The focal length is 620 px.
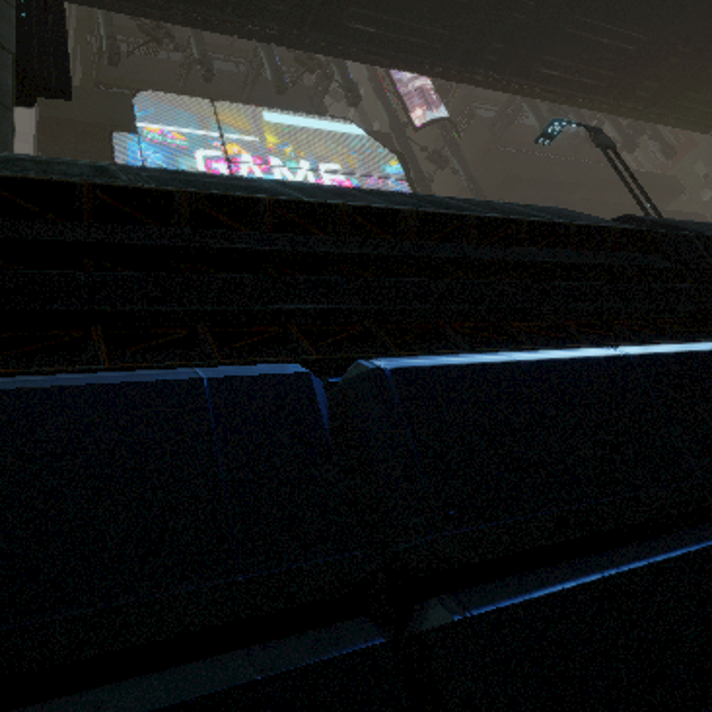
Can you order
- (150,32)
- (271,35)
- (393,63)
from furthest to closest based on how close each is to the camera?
(150,32) → (393,63) → (271,35)

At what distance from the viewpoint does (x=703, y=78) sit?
19.1 metres

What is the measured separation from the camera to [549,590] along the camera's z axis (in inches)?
93.5

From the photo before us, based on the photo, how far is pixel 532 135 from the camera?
96.7 ft

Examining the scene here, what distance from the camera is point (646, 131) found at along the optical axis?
29979 mm

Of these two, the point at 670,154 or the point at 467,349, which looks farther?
the point at 670,154

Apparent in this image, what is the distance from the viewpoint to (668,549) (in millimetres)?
2764

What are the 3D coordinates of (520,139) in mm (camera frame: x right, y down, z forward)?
(7657, -10221, 28789)

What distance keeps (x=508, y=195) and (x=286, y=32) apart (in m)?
14.9

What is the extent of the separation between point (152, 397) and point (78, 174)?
193 cm

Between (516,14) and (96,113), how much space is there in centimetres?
1172

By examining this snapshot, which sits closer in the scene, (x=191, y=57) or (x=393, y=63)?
(x=393, y=63)

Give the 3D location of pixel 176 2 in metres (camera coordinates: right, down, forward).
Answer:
(-3.71, -7.28, 12.09)

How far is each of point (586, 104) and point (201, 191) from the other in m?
19.7

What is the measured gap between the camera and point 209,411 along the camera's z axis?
2.13 metres

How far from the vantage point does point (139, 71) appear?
2021 centimetres

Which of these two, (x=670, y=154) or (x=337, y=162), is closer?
(x=337, y=162)

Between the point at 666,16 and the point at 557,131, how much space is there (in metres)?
7.21

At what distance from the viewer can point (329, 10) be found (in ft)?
43.6

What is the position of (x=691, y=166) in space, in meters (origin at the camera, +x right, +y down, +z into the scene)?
(19.85, -11.37, 37.12)

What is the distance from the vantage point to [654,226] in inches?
247

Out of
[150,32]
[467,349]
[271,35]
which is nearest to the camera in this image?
[467,349]

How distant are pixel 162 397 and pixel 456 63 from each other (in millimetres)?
15999
